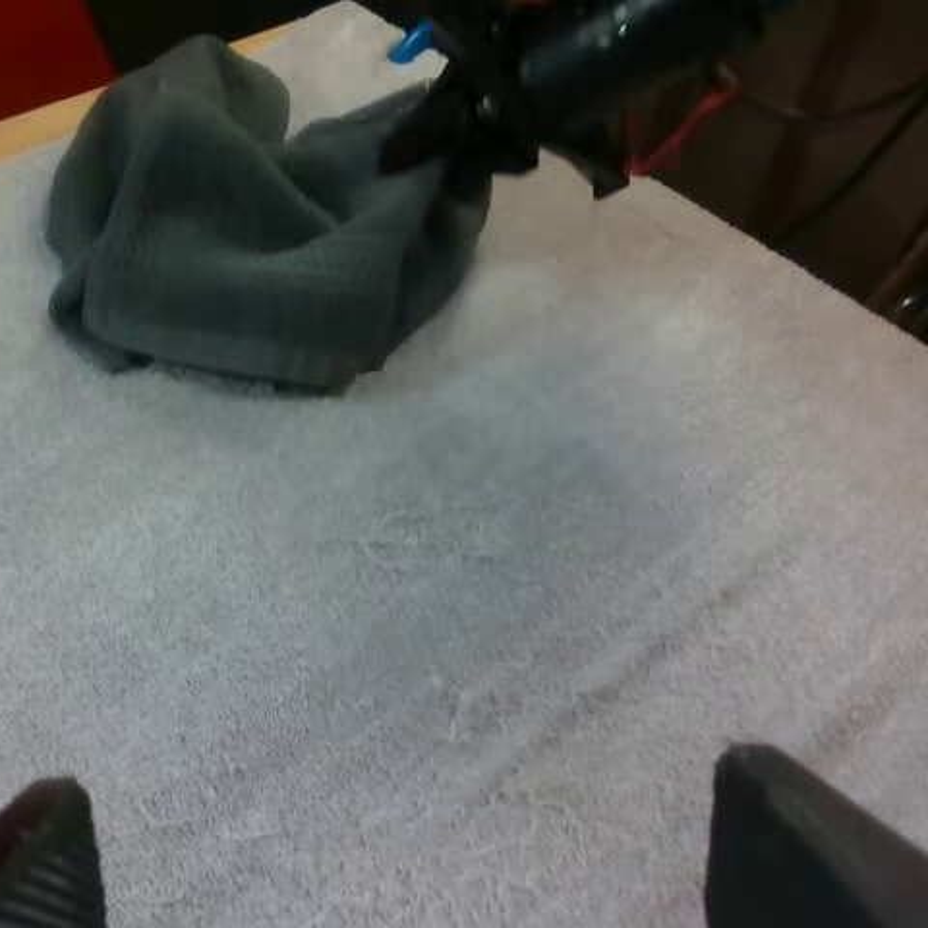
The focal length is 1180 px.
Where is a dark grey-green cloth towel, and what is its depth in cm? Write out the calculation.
Position in the image: (229, 246)
Edges: (54, 176), (461, 278)
Apparent size = sqrt((461 - 54)**2 + (278 - 176)**2) = 420 px
Actual size ~ 22.1 cm
Depth = focal length * actual size / apparent size = 1180 * 22.1 / 420 = 62.1 cm
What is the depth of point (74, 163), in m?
0.62
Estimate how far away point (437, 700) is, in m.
0.47
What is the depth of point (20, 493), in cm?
50.8
